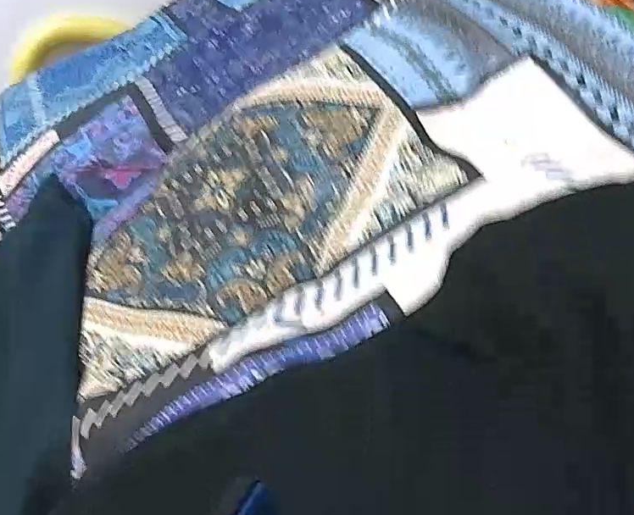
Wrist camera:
**Question:** How far would I have to move to get from the spot at (x=301, y=407) to the spot at (x=318, y=211) in a straight line? In cm, please.
**Answer:** about 13.4 cm

**Question:** Using depth, how far is the spot at (x=334, y=156) from the spot at (x=40, y=201)? In cm, please.
**Answer:** about 31.1 cm

**Question:** Of the spot at (x=40, y=201) and the spot at (x=318, y=211), which sits deeper in the scene?
**Answer:** the spot at (x=40, y=201)

**Question:** Is it the spot at (x=334, y=156) or the spot at (x=301, y=407) that's farther from the camera?
**Answer:** the spot at (x=334, y=156)

**Question:** Assess if the spot at (x=453, y=72) is at a larger distance from the camera than the spot at (x=269, y=281). Reply YES or NO.
**Answer:** YES

